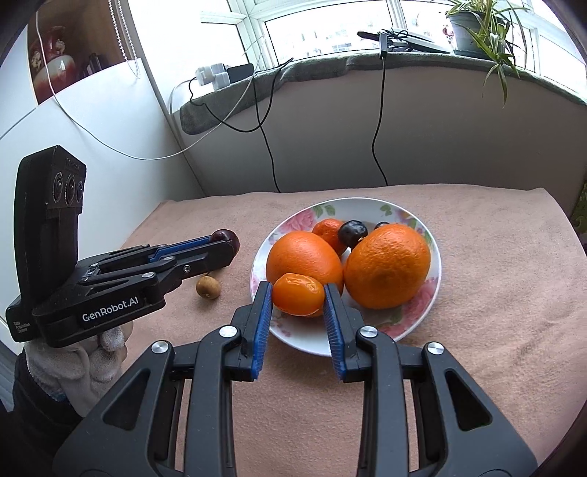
Query: Does the small brown longan at (208,286) appear closer to the camera than the point at (372,143) in this picture?
Result: Yes.
Query: how far is it the point at (377,244) to the point at (319,239)
Result: 2.1 inches.
Query: If I'm looking through this camera, how far away is the small mandarin at (299,294)?
Result: 4.3 inches.
Query: The point at (377,244) or the point at (319,239), which one's closer?
Result: The point at (377,244).
Query: which is deeper the point at (163,250) or the point at (295,310)
Result: The point at (163,250).
Query: does the point at (179,339) exceed 20 inches in distance from the camera
Result: No.
Query: What distance separates the point at (359,290) from the camera?
Result: 6.1 inches.
